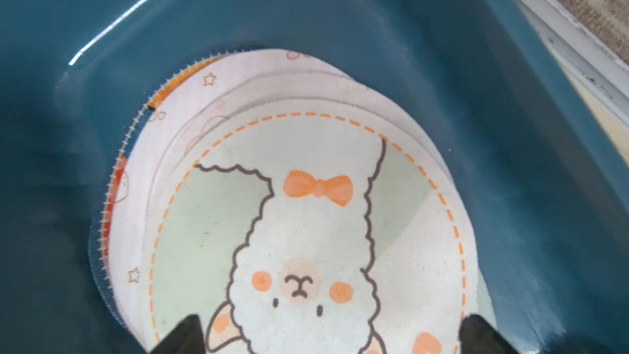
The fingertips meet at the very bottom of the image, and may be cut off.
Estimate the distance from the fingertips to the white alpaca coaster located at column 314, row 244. ~7.2 cm
